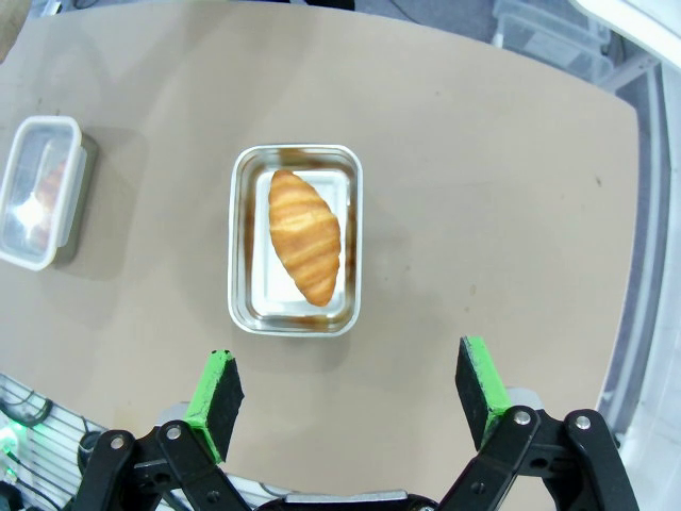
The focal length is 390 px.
The real-world distance between the spot at pixel 411,28 and the spot at pixel 220,126 is approximately 26.5 centimetres.
Of the spot at pixel 411,28 and the spot at pixel 641,205, the one sitting further away is the spot at pixel 641,205.
The camera sees the spot at pixel 303,441 at a depth of 41.5 centimetres.
Along the camera's viewing axis, the spot at pixel 437,142 is 41.7 centimetres out.
The spot at pixel 226,467 is at a depth of 41.7 centimetres.
